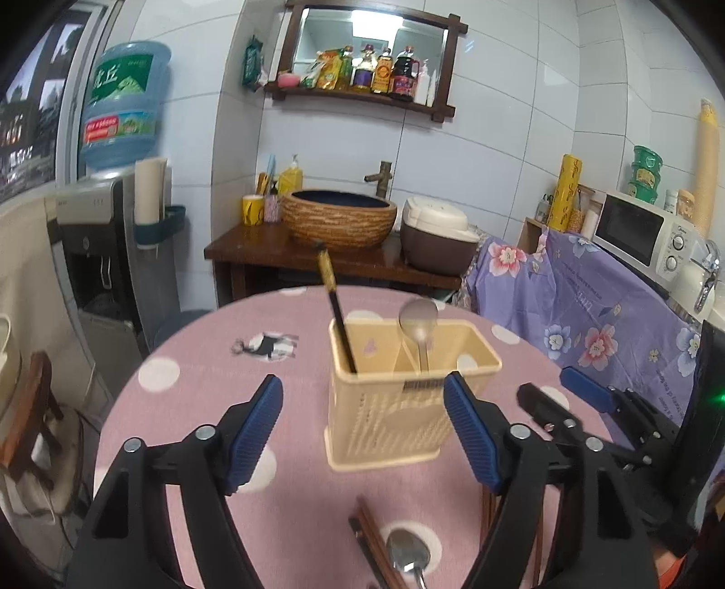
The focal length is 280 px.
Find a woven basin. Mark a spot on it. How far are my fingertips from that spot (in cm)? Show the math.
Where the fingertips would meet: at (362, 376), depth ≈ 13.1 cm
Woven basin: at (339, 217), depth ≈ 74.0 cm
Forward = object depth - fingertip depth = 74.0 - 13.1 = 60.9 cm
Right of the fingertips ≈ -6.5 cm
Down from the fingertips ≈ -27.3 cm
Straight-line distance = sqrt(forward^2 + right^2 + down^2) = sqrt(60.9^2 + (-6.5)^2 + (-27.3)^2) = 67.1 cm
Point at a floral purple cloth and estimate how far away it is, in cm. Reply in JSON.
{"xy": [589, 308], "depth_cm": 72.3}
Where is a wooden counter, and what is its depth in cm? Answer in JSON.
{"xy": [253, 245], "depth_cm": 79.5}
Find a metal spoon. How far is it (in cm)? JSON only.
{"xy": [420, 326], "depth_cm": 24.0}
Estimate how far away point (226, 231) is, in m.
0.877
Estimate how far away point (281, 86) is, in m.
0.790
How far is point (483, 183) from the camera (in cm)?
109.2
